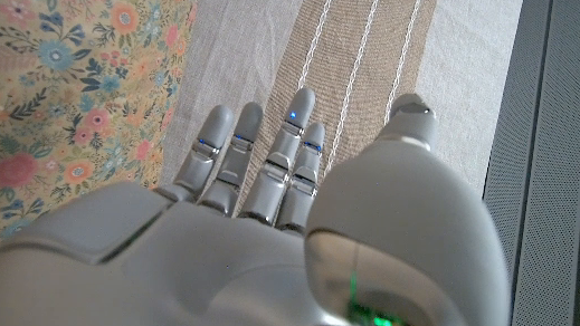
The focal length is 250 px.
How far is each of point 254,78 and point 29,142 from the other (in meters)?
0.377

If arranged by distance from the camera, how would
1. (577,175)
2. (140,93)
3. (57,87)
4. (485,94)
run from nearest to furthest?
(57,87)
(140,93)
(485,94)
(577,175)

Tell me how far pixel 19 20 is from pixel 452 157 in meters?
0.751

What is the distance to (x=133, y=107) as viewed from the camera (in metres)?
0.234

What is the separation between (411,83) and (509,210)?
1.049 m

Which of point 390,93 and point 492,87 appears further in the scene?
point 492,87

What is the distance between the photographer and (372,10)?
59.2 centimetres

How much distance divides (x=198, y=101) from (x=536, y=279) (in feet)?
4.743

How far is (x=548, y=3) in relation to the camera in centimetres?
140.9

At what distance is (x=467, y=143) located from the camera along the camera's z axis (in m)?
0.651

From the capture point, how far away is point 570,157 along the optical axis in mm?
1113

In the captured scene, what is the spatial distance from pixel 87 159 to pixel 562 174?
5.398 feet

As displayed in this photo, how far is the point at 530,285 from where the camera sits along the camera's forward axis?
3.496 feet

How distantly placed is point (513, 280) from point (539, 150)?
0.584m

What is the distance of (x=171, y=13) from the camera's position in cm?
23.5

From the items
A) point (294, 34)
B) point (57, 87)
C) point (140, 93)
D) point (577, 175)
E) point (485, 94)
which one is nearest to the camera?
point (57, 87)

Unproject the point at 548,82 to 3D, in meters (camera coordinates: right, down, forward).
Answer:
(1.312, -0.383, 1.275)

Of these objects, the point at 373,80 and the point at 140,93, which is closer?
the point at 140,93

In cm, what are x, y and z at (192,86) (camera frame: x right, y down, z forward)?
(-18.4, -13.4, 46.5)

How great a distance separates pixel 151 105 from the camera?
0.883ft

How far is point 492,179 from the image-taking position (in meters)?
1.330

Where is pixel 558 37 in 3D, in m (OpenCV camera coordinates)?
(1.400, -0.609, 1.307)

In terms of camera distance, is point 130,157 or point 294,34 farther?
point 294,34
